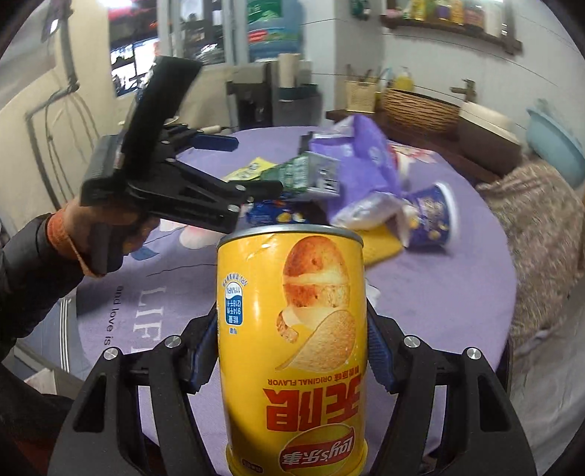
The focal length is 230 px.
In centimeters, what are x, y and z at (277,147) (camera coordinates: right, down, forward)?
(-3.3, -20.4, 49.1)

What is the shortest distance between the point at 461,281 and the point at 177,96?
312 millimetres

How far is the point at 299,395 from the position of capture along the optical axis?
61 mm

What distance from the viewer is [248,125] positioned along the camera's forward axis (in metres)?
1.105

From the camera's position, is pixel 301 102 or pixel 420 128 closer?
pixel 420 128

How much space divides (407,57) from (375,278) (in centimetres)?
126.2

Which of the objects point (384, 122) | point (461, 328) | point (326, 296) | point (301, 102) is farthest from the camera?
point (301, 102)

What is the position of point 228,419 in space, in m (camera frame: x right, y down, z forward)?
(-0.025, 0.072, 0.067)

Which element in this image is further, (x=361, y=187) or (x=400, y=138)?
(x=400, y=138)

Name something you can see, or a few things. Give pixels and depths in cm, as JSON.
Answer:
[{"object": "yellow chip can", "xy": [292, 347], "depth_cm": 6.6}, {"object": "purple table", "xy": [441, 295], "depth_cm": 20.2}]

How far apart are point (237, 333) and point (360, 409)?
58 mm

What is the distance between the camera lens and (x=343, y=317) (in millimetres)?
74

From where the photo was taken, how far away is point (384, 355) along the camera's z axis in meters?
0.068

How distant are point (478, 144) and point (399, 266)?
1.932 feet

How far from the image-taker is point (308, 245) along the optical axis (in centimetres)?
7.7

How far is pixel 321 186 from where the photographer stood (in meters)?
0.220

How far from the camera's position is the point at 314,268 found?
76mm

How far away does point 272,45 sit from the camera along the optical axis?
0.779m
